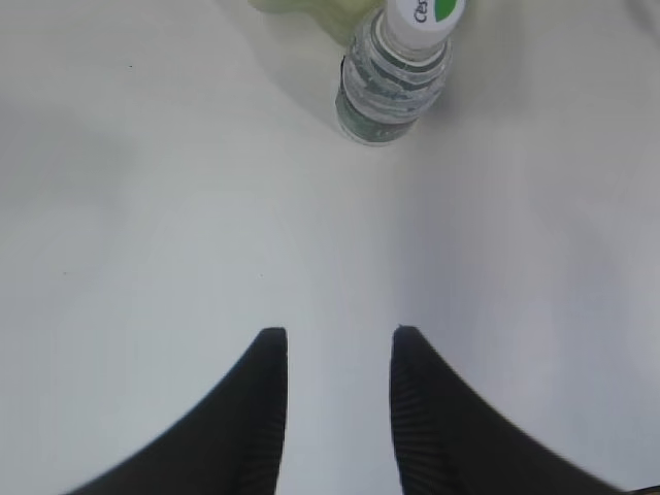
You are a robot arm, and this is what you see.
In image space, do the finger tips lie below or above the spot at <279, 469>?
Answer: above
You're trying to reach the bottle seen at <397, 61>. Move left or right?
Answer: right
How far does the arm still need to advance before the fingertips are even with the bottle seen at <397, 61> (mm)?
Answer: 166
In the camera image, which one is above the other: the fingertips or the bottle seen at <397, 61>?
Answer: the bottle seen at <397, 61>
